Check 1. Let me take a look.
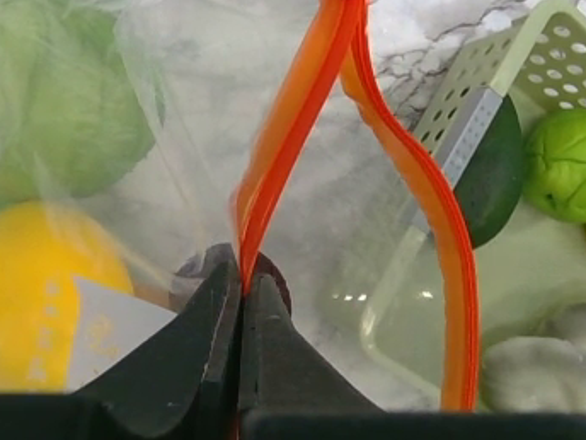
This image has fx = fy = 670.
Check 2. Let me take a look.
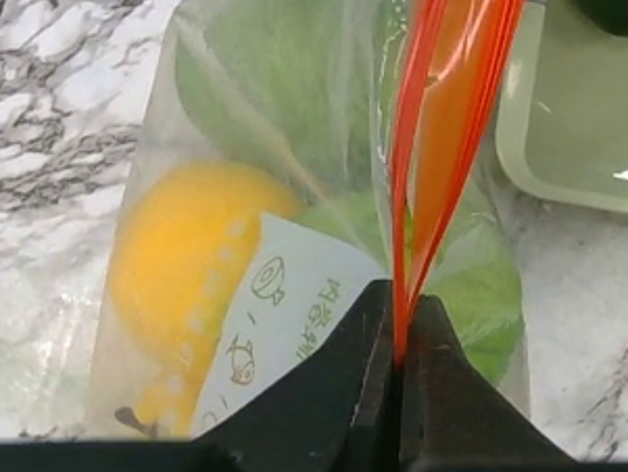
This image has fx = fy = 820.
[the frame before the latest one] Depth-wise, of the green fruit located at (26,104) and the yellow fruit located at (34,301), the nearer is the yellow fruit.
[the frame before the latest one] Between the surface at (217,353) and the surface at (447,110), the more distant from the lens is the surface at (447,110).
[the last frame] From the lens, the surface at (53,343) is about 35.6cm away.
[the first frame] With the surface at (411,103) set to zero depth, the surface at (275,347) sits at -31.5cm.
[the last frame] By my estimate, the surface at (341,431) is 8.4cm from the camera.
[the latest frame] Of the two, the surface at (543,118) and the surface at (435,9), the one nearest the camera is the surface at (435,9).
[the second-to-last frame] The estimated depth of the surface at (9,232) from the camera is 25.3cm.
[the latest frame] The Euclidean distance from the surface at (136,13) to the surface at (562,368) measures 23.7cm.
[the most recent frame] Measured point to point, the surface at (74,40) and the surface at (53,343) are 12.6cm apart.
